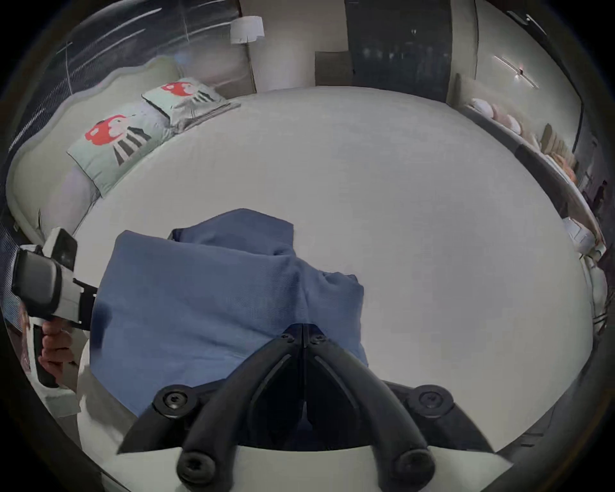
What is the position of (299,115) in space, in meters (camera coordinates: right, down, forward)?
(-0.020, -0.344, 0.397)

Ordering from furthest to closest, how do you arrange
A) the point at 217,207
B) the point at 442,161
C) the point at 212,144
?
the point at 212,144 → the point at 442,161 → the point at 217,207

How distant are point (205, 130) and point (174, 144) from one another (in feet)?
0.401

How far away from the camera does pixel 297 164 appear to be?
0.239 m

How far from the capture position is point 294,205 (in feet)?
0.623

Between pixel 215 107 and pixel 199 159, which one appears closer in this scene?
pixel 199 159

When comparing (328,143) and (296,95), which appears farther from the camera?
(296,95)

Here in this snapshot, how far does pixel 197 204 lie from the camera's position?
213 mm

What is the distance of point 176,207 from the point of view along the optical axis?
0.218m

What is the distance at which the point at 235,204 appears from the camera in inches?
7.91

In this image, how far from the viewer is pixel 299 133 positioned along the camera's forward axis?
312 mm

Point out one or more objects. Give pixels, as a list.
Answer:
- blue T-shirt [212,292]

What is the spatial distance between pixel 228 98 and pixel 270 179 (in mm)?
2277

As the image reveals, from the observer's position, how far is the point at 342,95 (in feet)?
1.928

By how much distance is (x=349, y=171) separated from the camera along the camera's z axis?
0.719 ft

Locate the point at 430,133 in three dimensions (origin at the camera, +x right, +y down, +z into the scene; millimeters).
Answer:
(293, -271, 314)

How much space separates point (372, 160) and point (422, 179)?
0.251 feet

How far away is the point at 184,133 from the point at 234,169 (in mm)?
581
